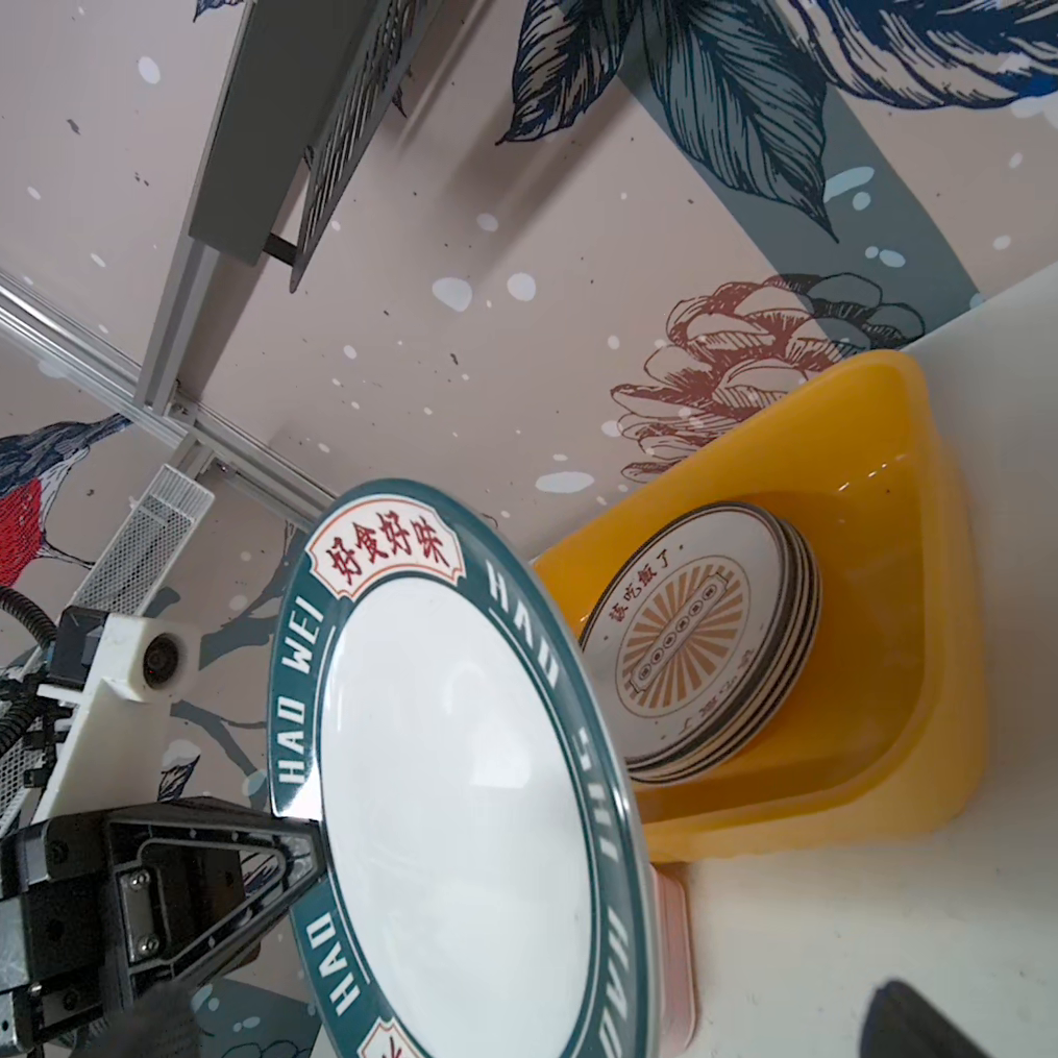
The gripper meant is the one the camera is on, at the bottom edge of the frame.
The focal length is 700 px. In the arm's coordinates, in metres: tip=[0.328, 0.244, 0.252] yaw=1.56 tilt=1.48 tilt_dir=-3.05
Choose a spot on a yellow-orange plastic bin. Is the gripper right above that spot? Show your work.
Yellow-orange plastic bin: at (932, 651)
Going straight down, the gripper lands: below the image
Error right in the image ≈ 0.050 m
Error up in the image ≈ 0.156 m
Image right, in the arm's axes = (cos(yaw), sin(yaw)) = (cos(1.56), sin(1.56)) = (0.011, 1.000)
Image up, in the arm's axes = (-sin(yaw), cos(yaw)) = (-1.000, 0.011)
Move = error right × image right + error up × image up = 0.050 × (0.011, 1.000) + 0.156 × (-1.000, 0.011) = (-0.155, 0.052) m
New position = tip + move = (0.328, 0.244) + (-0.155, 0.052) = (0.173, 0.296) m
Length of the move = √((-0.155)² + 0.052²) = 0.163 m
Lined up (within 0.02 m)? 0.163 ≥ 0.02, so no
